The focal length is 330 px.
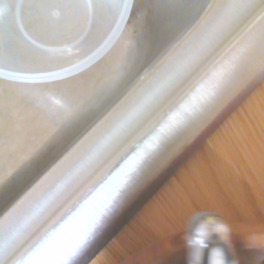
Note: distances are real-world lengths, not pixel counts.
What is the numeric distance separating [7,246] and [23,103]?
0.214 m

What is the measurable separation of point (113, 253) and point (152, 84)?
3.52 inches

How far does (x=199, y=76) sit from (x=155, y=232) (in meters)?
0.084

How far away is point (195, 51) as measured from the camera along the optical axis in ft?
0.557

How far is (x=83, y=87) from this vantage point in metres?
0.352

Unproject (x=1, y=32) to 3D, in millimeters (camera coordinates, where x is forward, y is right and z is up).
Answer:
(340, -130, 100)

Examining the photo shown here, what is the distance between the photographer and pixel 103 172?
0.543ft

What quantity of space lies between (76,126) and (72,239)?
198 millimetres

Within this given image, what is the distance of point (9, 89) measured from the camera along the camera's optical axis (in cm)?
35.4

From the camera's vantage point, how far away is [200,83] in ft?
0.547

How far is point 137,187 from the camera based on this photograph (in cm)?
16.6

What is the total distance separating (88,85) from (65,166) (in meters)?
0.196

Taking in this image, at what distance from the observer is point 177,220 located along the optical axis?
0.177 m

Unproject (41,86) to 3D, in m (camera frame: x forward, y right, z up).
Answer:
(0.353, -0.094, 0.047)

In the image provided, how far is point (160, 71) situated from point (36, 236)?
0.100m

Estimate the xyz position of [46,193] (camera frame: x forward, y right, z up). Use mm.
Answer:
(166, -42, -30)

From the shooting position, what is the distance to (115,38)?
0.280 m

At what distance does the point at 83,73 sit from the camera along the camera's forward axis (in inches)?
13.86
